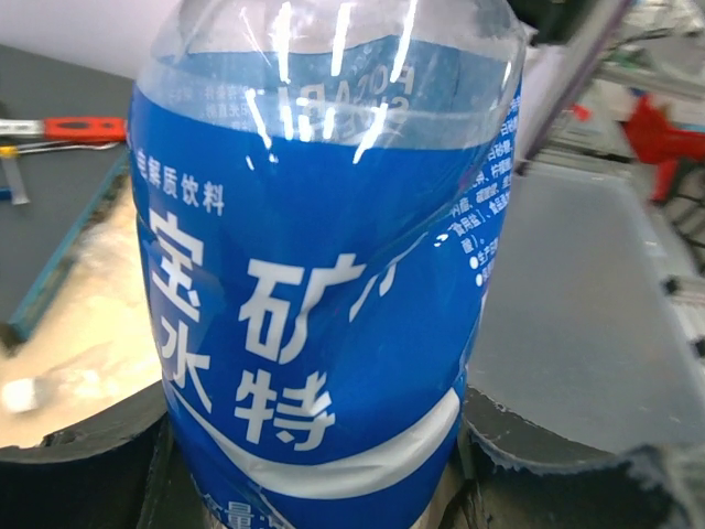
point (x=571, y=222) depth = 83 centimeters
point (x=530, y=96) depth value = 81 centimeters
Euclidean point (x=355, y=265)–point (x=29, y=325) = 56 centimeters
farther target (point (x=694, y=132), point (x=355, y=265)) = point (x=694, y=132)
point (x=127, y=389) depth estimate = 49 centimeters
